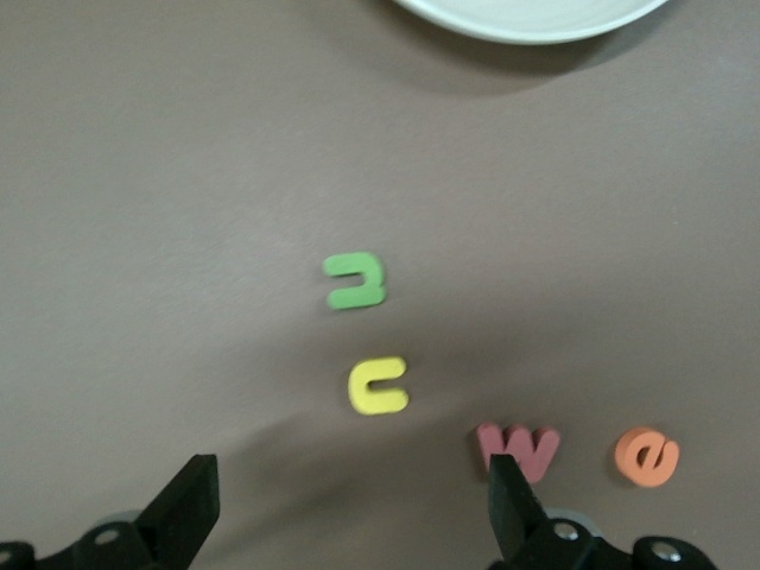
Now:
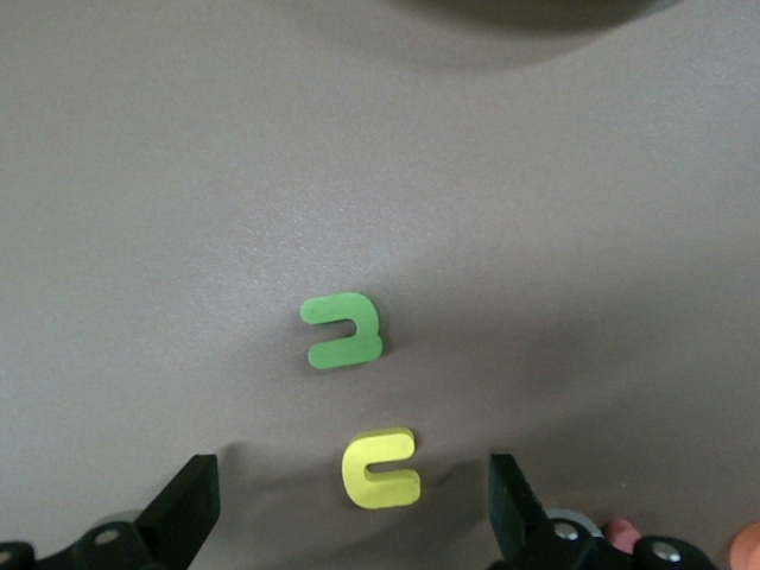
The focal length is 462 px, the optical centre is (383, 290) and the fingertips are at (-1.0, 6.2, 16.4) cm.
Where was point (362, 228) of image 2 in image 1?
[371, 207]
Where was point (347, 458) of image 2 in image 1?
[352, 377]
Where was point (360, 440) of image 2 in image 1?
[364, 364]
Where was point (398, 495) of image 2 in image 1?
[390, 405]
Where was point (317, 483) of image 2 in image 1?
[328, 397]
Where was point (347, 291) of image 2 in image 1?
[358, 252]
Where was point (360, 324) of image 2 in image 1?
[368, 277]
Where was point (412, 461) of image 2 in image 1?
[403, 380]
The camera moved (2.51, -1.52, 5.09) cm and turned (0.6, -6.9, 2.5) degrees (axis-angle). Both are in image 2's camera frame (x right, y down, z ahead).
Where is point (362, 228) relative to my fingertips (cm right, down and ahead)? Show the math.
In image 1: (371, 207)
Lens distortion: small
Corrected for the turn = (371, 207) rotated by (-0.6, 6.9, -2.5) degrees = (423, 211)
Disparity in x = 423 − 362 = 61 px
Pixels from centre = 423 − 383 = 40 px
Depth = (focal length × move right − pixels from centre × move ahead) / disparity = (462 × 2.51 − 40 × 5.09) / 61 = (1159.62 − 203.6) / 61 = 956.02 / 61 = 15.7 cm
Right of the camera = (x − centre x) × depth / focal length = (362 − 383) × 15.7 / 462 = -0.7 cm
Down from the camera = (y − centre y) × depth / focal length = (228 − 290) × 15.7 / 462 = -2.1 cm
Offset = (right, down, depth) − fingertips = (-0.7, -2.1, 15.7) − (-1.0, 6.2, 16.4) = (0.3, -8.3, -0.7) cm
Between the fingers? no
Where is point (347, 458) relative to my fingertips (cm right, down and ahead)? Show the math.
In image 1: (352, 377)
Lens distortion: small
Corrected for the turn = (352, 377) rotated by (-0.6, 6.9, -2.5) degrees = (412, 382)
Disparity in y = 382 − 458 = -76 px
Pixels from centre = 382 − 290 = 92 px
Depth = (focal length × move down − pixels from centre × move ahead) / disparity = (462 × (-1.52) − 92 × 5.09) / (-76) = (-702.24 − 468.28) / (-76) = -1170.52 / (-76) = 15.4 cm
Right of the camera = (x − centre x) × depth / focal length = (347 − 383) × 15.4 / 462 = -1.2 cm
Down from the camera = (y − centre y) × depth / focal length = (458 − 290) × 15.4 / 462 = 5.6 cm
Offset = (right, down, depth) − fingertips = (-1.2, 5.6, 15.4) − (-1.0, 6.2, 16.4) = (-0.2, -0.6, -1.0) cm
Between the fingers? yes
